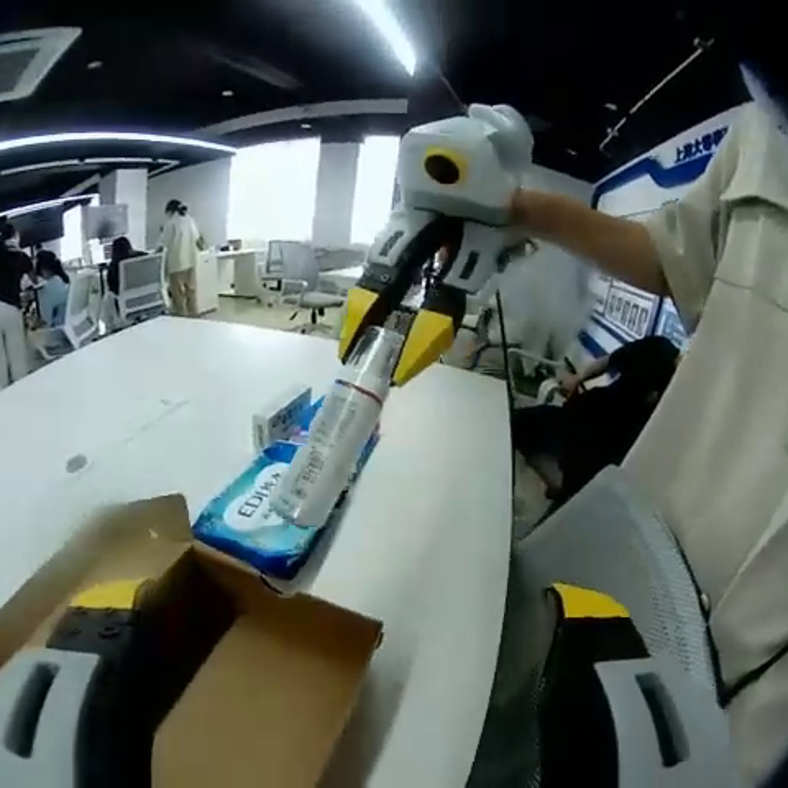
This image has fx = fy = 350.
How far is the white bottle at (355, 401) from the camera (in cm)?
19.7
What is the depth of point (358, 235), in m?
3.896
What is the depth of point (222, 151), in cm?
368.0
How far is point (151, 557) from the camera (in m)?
0.235
